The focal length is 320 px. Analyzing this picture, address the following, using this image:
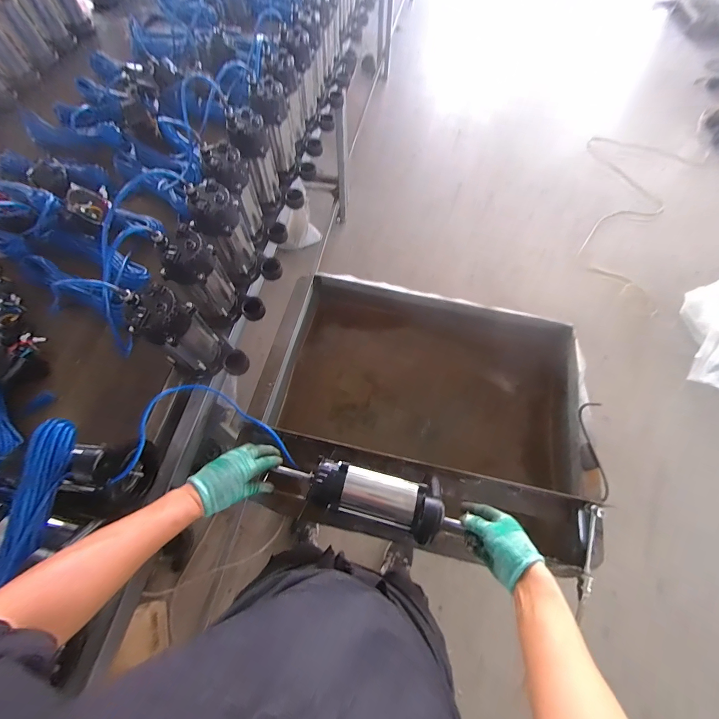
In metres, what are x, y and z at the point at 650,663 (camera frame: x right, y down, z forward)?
(1.074, 1.120, 1.176)

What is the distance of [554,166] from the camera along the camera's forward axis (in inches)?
85.89

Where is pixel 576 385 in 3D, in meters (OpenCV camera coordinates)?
(0.520, 0.062, 0.762)

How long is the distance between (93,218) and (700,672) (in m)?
2.480

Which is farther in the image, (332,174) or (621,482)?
(332,174)

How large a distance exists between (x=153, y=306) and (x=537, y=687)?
749mm

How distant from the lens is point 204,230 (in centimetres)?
68.5

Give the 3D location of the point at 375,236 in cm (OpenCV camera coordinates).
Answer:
(9.4, -73.4, 190.5)

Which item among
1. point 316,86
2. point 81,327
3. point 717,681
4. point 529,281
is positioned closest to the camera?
point 81,327

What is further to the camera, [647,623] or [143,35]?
[647,623]

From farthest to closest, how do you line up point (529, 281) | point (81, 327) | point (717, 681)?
point (529, 281) > point (717, 681) > point (81, 327)

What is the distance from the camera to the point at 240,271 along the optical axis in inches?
31.83

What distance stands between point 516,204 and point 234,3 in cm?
169.7

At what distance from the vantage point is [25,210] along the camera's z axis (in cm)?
83.6

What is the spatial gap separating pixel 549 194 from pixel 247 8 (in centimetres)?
189.1

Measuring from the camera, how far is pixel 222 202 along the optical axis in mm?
672

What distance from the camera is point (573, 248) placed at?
6.310 feet

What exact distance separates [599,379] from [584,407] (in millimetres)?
1086

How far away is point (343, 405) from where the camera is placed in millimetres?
956

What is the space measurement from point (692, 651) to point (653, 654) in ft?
0.472

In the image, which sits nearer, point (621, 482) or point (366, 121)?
point (621, 482)

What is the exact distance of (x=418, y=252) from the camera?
6.162 feet

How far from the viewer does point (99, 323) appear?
0.775 metres
